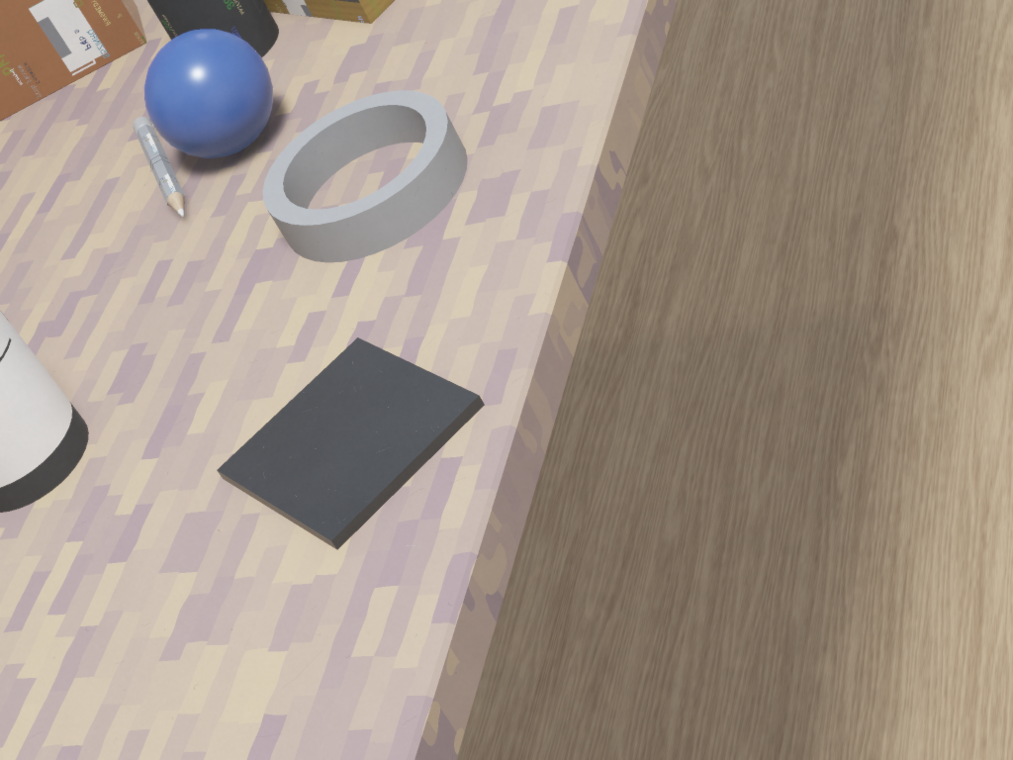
distance camera the point at x=52, y=8
In cm, please. Round it. -> 114 cm
distance camera the tile at x=349, y=440
In cm, please. Round it. -> 81 cm
distance camera the ball at x=208, y=93
In cm, please. Round it. -> 98 cm
distance camera the pencil at x=159, y=164
In cm, please. Round it. -> 103 cm
distance camera the point at x=585, y=383
In cm, please. Round it. -> 219 cm
